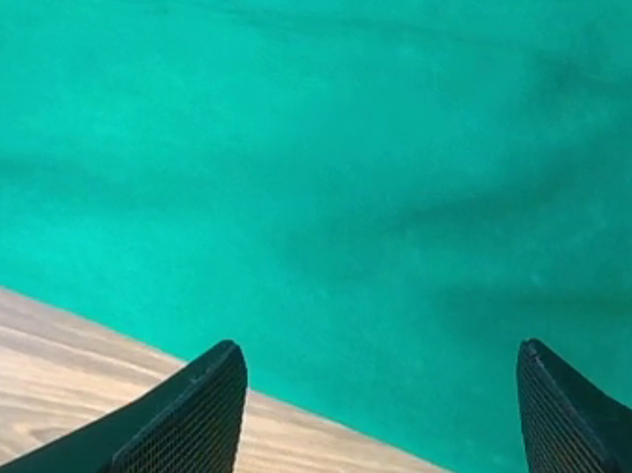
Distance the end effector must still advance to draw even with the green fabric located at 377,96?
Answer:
0.069 m
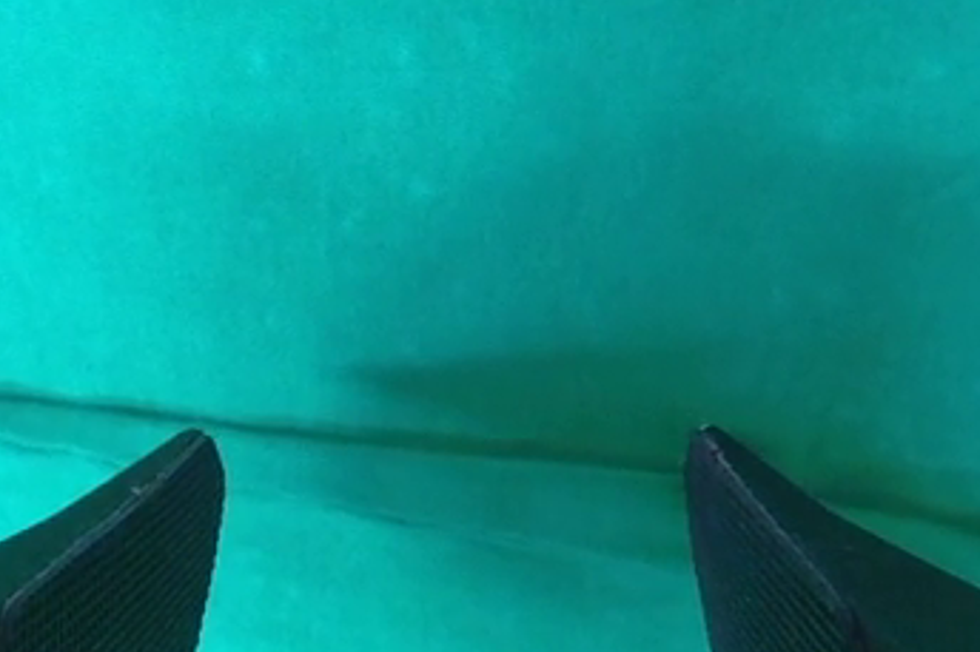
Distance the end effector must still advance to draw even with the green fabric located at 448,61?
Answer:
0.036 m
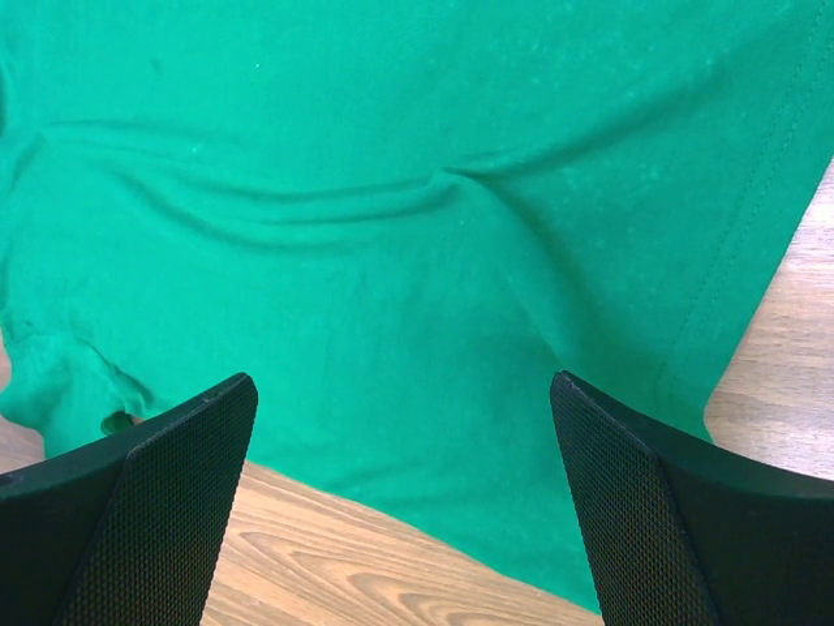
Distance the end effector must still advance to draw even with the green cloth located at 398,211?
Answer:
0.116 m
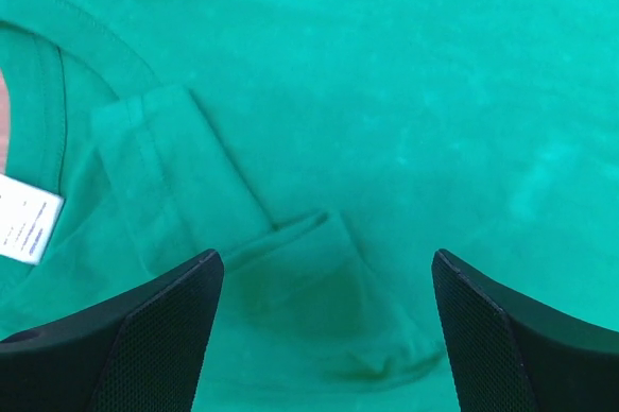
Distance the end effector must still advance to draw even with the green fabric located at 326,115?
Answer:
0.073 m
